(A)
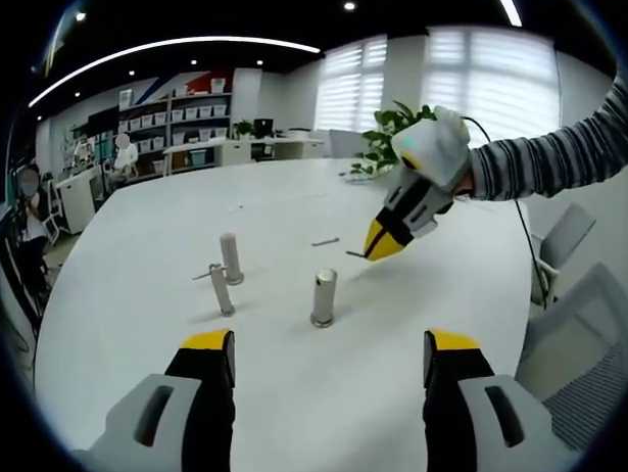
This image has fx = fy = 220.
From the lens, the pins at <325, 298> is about 200 mm away.
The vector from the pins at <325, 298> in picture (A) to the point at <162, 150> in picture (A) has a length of 5156 mm.
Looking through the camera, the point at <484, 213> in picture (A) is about 662 mm away.
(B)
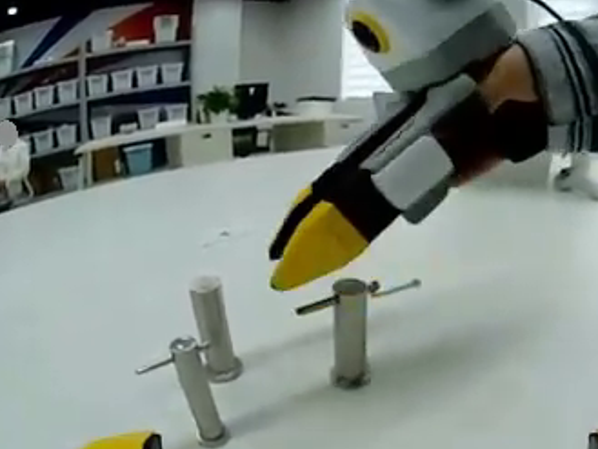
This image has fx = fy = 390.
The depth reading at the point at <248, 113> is 3565 mm.
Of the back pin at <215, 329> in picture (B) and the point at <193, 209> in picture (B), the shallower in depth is the back pin at <215, 329> in picture (B).
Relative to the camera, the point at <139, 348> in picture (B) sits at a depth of 264 mm.
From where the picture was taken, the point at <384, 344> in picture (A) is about 195 mm away.
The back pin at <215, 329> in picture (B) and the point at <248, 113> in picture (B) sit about 3557 mm from each other.
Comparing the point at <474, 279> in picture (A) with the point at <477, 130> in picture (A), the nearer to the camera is the point at <474, 279> in picture (A).
